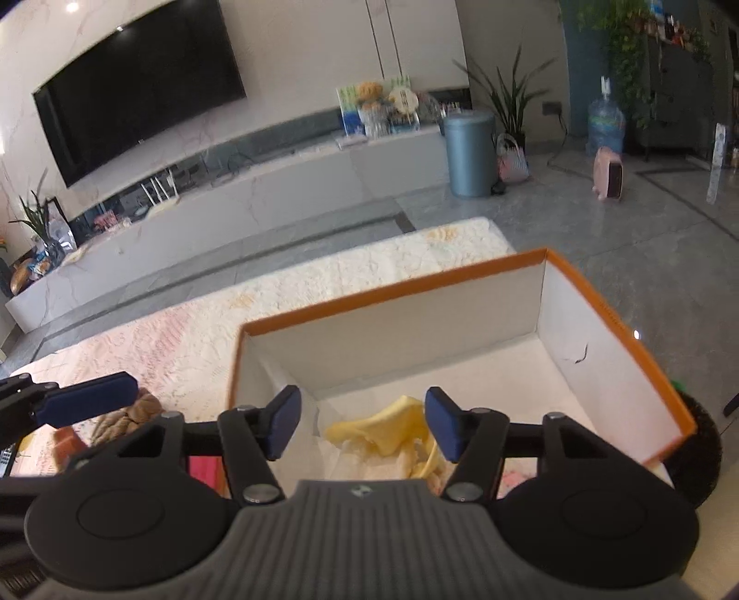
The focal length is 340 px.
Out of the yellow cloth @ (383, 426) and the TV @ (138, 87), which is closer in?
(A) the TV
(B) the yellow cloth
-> B
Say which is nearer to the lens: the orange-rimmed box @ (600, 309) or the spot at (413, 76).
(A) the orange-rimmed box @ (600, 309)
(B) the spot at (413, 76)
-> A
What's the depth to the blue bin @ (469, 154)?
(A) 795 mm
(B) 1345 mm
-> B
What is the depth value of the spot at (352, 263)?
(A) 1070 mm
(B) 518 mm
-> B
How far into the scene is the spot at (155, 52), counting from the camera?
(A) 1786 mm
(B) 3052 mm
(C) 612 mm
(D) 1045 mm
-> D
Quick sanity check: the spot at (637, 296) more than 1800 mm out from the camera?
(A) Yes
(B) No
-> B
